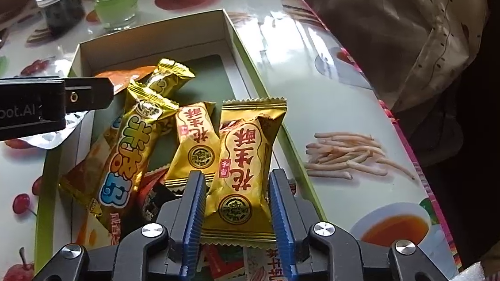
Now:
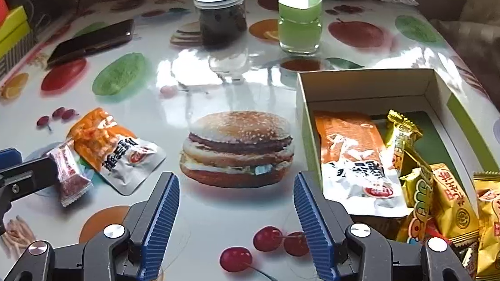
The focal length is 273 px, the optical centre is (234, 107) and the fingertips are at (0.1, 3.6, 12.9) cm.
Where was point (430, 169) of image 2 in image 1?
[175, 107]
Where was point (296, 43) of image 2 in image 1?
[111, 19]
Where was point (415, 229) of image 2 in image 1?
[116, 164]
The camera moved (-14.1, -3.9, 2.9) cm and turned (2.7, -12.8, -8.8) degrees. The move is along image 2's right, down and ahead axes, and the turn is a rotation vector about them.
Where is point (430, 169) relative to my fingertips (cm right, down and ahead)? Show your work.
Same point in image 1: (175, 107)
Lens distortion: too large to triangulate
Depth ≈ 15.2 cm
Right of the camera ≈ 13.8 cm
Down from the camera ≈ 4.4 cm
From the fingertips = (right, down, depth) − fingertips = (13.8, 4.4, 15.2) − (0.1, 3.6, 12.9) = (13.7, 0.8, 2.3) cm
Between the fingers? no
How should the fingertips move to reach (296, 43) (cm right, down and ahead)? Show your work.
Same point in image 1: (111, 19)
Lens distortion: too large to triangulate
Depth ≈ 31.0 cm
Right of the camera ≈ 7.4 cm
Down from the camera ≈ -7.6 cm
From the fingertips = (right, down, depth) − fingertips = (7.4, -7.6, 31.0) − (0.1, 3.6, 12.9) = (7.3, -11.2, 18.1) cm
Between the fingers? no
